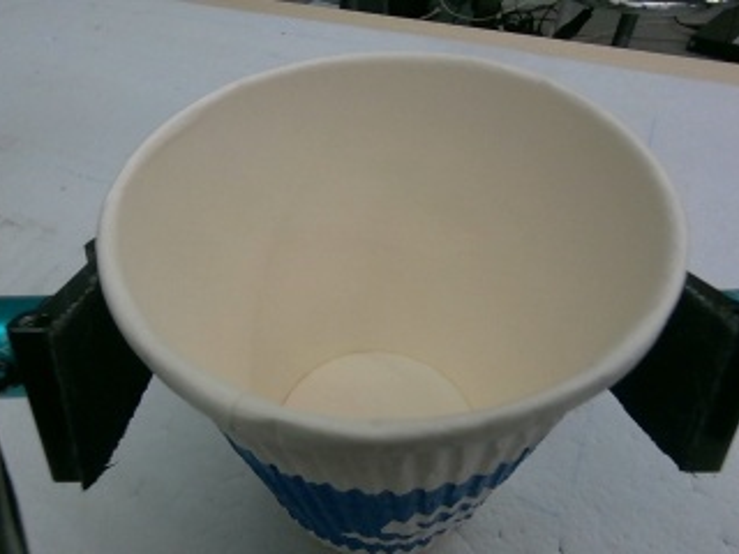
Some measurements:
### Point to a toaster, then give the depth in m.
I don't see any toaster in this image.

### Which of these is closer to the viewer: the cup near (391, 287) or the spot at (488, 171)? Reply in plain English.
The spot at (488, 171), I think.

